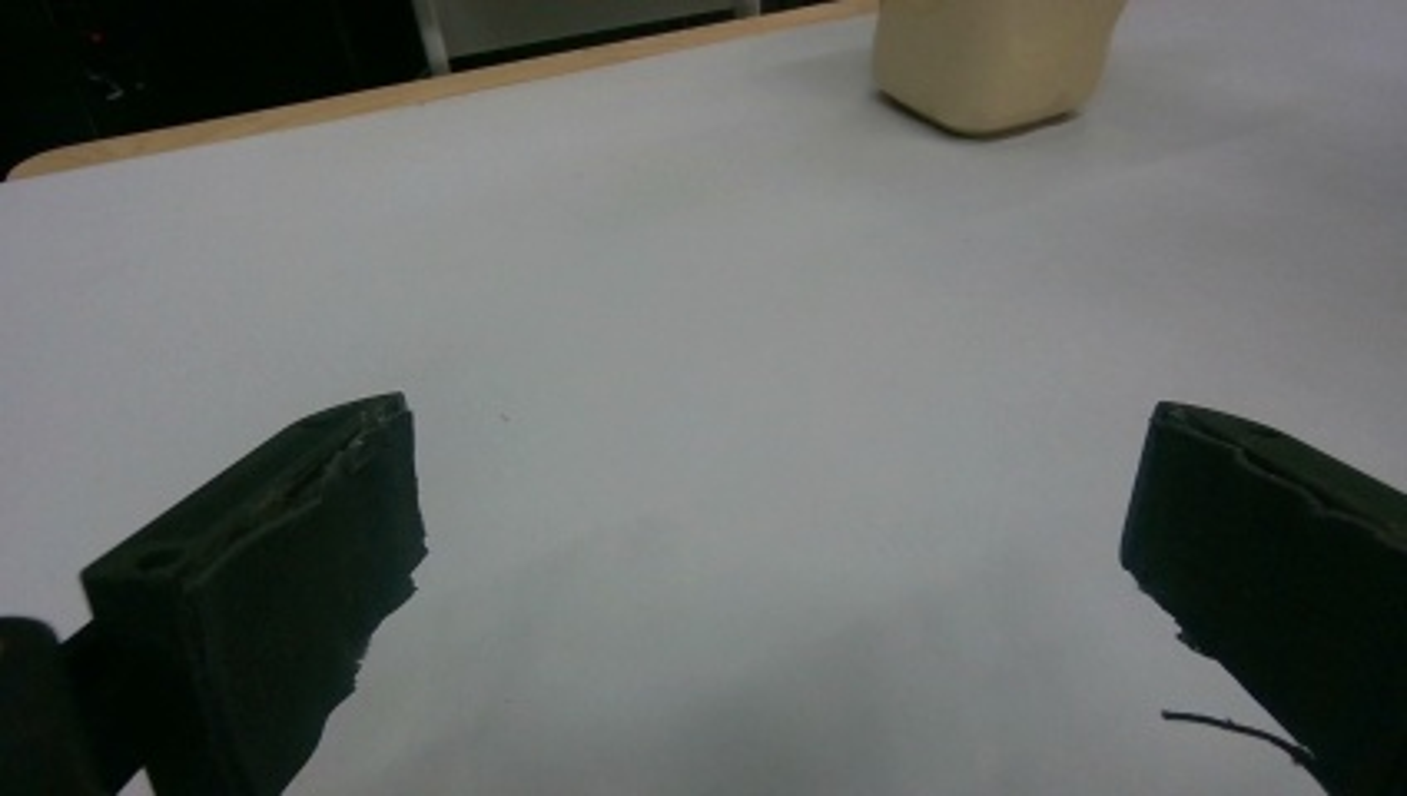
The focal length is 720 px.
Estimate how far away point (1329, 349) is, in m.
0.207
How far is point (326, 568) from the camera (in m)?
0.069
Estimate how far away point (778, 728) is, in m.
0.135
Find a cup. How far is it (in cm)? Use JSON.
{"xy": [993, 58], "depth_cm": 28.7}
